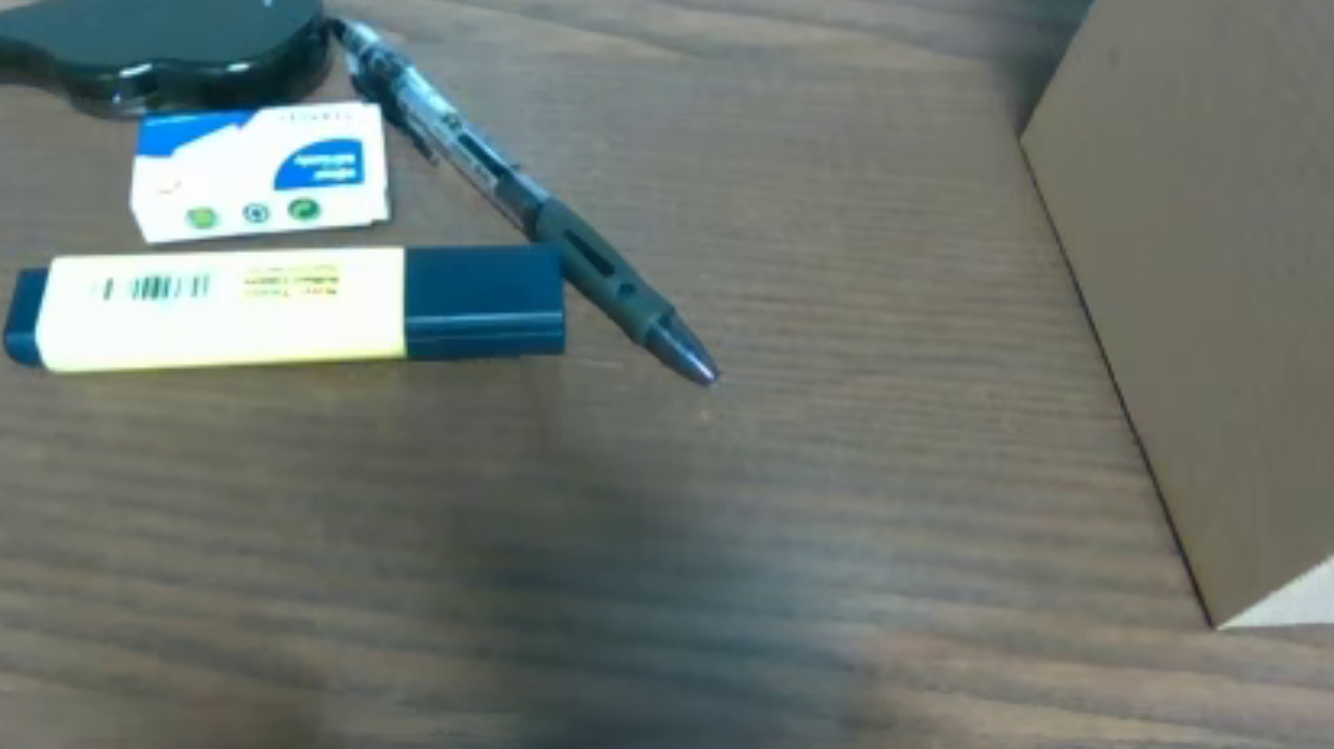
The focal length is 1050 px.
Q1. Pushing it away from the image centre, which direction does the white eraser go: right or left?
A1. Left

Q2. The white eraser would vanish from the frame earliest under a pan in which direction, left or right?
A2. Right

